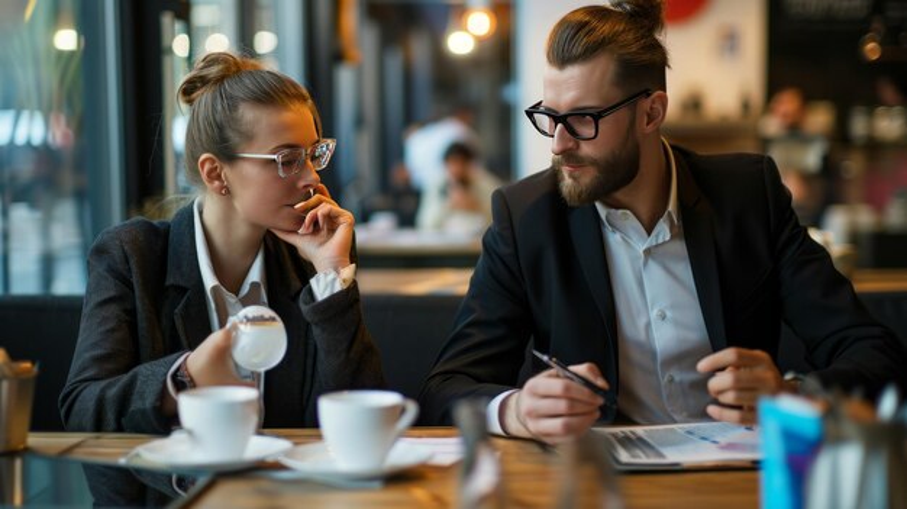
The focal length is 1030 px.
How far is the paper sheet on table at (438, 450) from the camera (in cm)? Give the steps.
Endpoints: (400, 440), (461, 440)
Physical size ≈ 9.1 cm
Apparent size = 461 - 400 = 61 px
Distance from the camera = focal length · physical size / apparent size = 1030 · 9.1 / 61 = 153.7 cm
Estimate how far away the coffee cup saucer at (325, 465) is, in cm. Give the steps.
Endpoints: (279, 462), (430, 458)
Physical size ≈ 20.3 cm
Apparent size = √((430 - 279)² + (462 - 458)²) = 151 px
Distance from the camera = focal length · physical size / apparent size = 1030 · 20.3 / 151 = 138.5 cm
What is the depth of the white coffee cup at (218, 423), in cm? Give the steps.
Endpoints: (178, 416), (259, 416)
Physical size ≈ 10.6 cm
Apparent size = 259 - 178 = 81 px
Distance from the camera = focal length · physical size / apparent size = 1030 · 10.6 / 81 = 134.8 cm
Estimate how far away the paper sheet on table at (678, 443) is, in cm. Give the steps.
Endpoints: (610, 449), (759, 443)
Physical size ≈ 22.1 cm
Apparent size = √((759 - 610)² + (449 - 443)²) = 149 px
Distance from the camera = focal length · physical size / apparent size = 1030 · 22.1 / 149 = 152.8 cm
